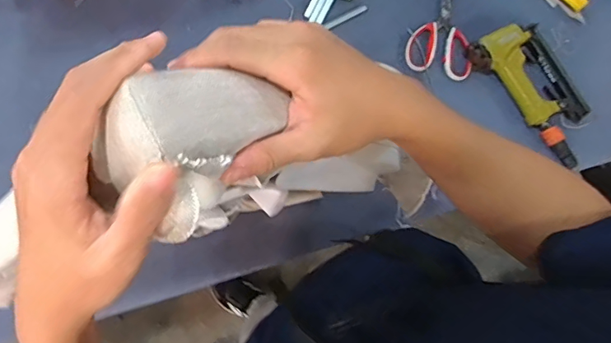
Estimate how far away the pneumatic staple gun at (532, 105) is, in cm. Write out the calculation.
Edges: (467, 47), (577, 164)
Physical size ≈ 27.1 cm
Size in the image = √((577 - 467)² + (164 - 47)²) = 161 px
Focal length ≈ 480 px
Distance = focal length × physical size / size in the image = 480 × 27.1 / 161 = 80.8 cm
